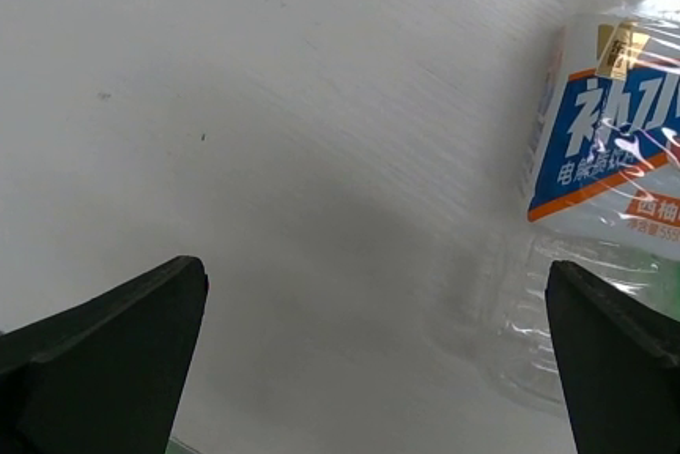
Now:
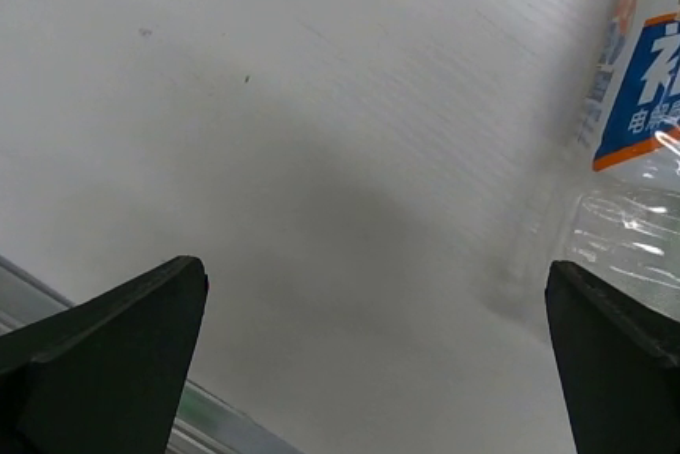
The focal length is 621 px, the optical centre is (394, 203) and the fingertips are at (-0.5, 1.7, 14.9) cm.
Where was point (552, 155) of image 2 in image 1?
[501, 201]
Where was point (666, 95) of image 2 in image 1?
[591, 147]
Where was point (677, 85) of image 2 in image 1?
[600, 138]
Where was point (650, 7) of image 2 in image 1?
[573, 62]
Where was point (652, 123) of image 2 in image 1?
[579, 175]
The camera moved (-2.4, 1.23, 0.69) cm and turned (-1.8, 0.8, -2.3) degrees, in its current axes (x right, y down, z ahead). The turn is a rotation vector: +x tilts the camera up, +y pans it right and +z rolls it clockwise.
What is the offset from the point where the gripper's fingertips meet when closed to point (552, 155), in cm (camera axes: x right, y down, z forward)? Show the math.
Same point in image 1: (501, 201)
Lens distortion: small
With the camera's turn undone = (501, 201) rotated by (1.8, -0.8, 2.3) degrees = (493, 186)
Disparity in x = 493 - 552 = -59 px
Pixels from centre = 493 - 394 = 99 px
Depth = (focal length · move right - pixels from centre · move ahead) / disparity = (621 · (-2.4) - 99 · 0.69) / (-59) = (-1490.4 - 68.31) / (-59) = -1558.71 / (-59) = 26.4 cm
Right of the camera = (x - centre x) · depth / focal length = (552 - 394) · 26.4 / 621 = 6.7 cm
Down from the camera = (y - centre y) · depth / focal length = (155 - 203) · 26.4 / 621 = -2.0 cm
From the fingertips = (right, down, depth) - fingertips = (6.7, -2.0, 26.4) - (-0.5, 1.7, 14.9) = (7.2, -3.7, 11.5) cm
Is that point where the fingertips would close? no
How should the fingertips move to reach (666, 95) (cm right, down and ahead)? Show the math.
Same point in image 1: (591, 147)
Lens distortion: small
With the camera's turn undone = (591, 147) rotated by (1.8, -0.8, 2.3) degrees = (585, 135)
Disparity in x = 585 - 666 = -81 px
Pixels from centre = 585 - 394 = 191 px
Depth = (focal length · move right - pixels from centre · move ahead) / disparity = (621 · (-2.4) - 191 · 0.69) / (-81) = (-1490.4 - 131.79) / (-81) = -1622.19 / (-81) = 20.0 cm
Right of the camera = (x - centre x) · depth / focal length = (666 - 394) · 20.0 / 621 = 8.8 cm
Down from the camera = (y - centre y) · depth / focal length = (95 - 203) · 20.0 / 621 = -3.5 cm
From the fingertips = (right, down, depth) - fingertips = (8.8, -3.5, 20.0) - (-0.5, 1.7, 14.9) = (9.3, -5.2, 5.1) cm
Is that point where the fingertips would close? no
